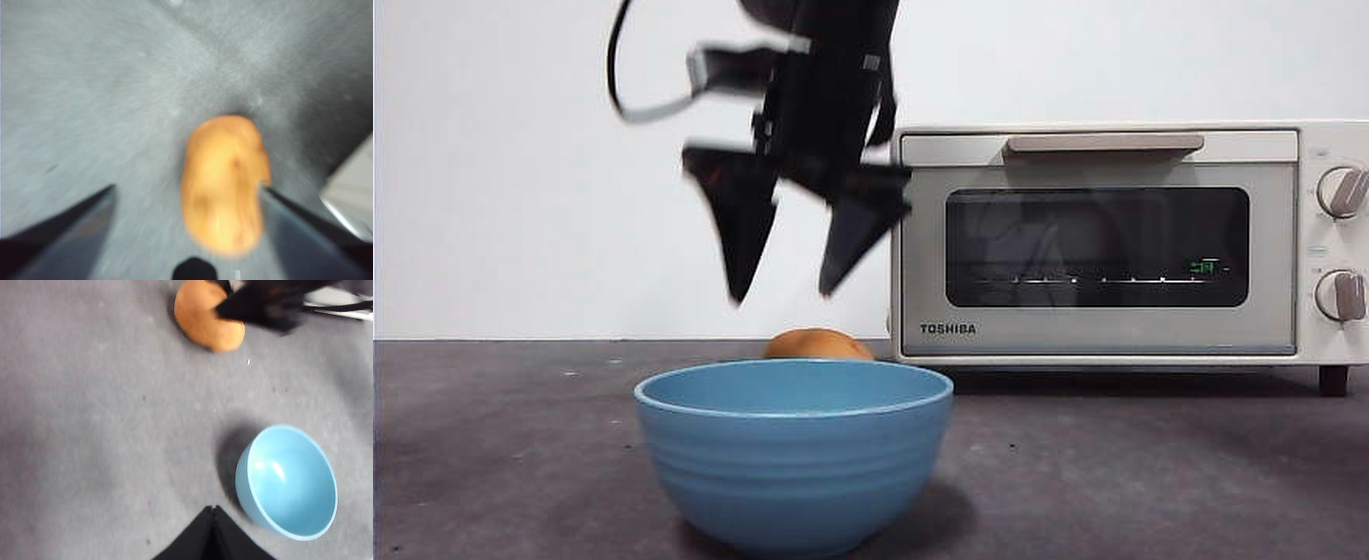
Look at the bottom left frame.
* **tool-frame move to the potato at <207, 318>:** Left: 0.01 m; up: 0.08 m; forward: 0.30 m.
* **forward distance from fingertips along the gripper's axis to the empty bowl at <289, 483>:** 0.24 m.
* **the empty bowl at <289, 483> left/right of gripper:** Right.
